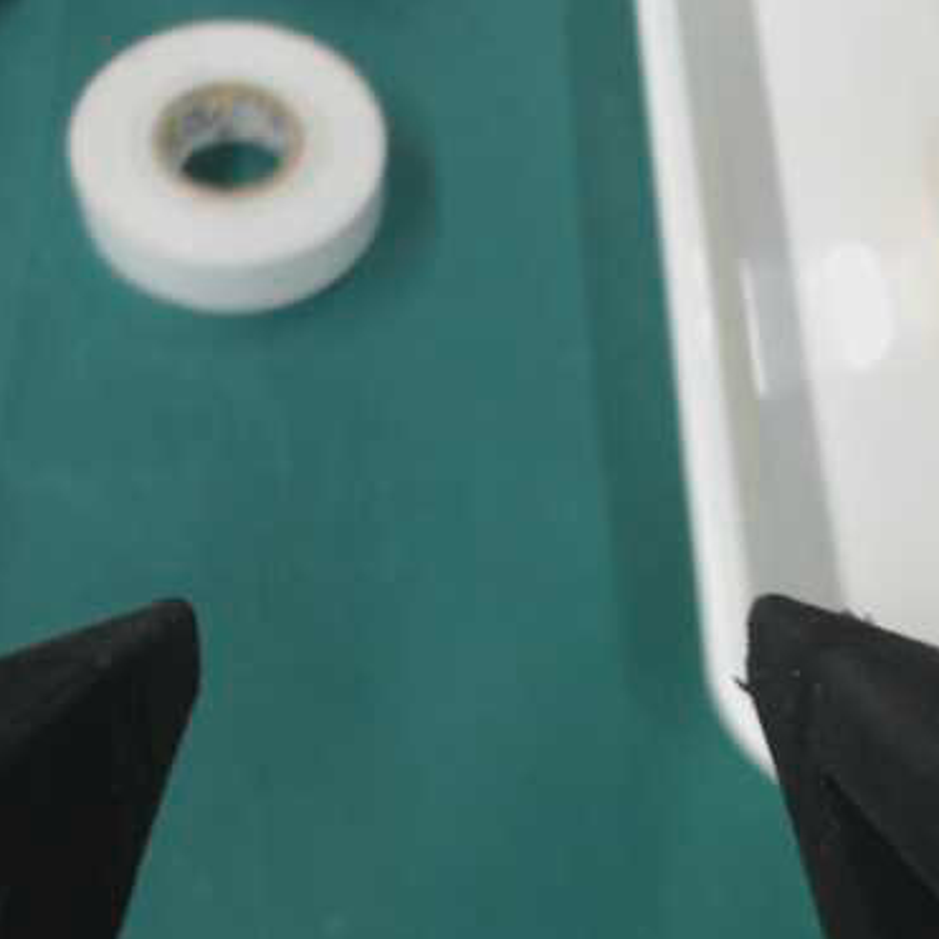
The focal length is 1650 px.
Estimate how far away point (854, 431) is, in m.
0.391
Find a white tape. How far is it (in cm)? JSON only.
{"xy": [244, 246], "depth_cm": 38.1}
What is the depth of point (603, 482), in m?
0.381
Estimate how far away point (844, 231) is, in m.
0.417
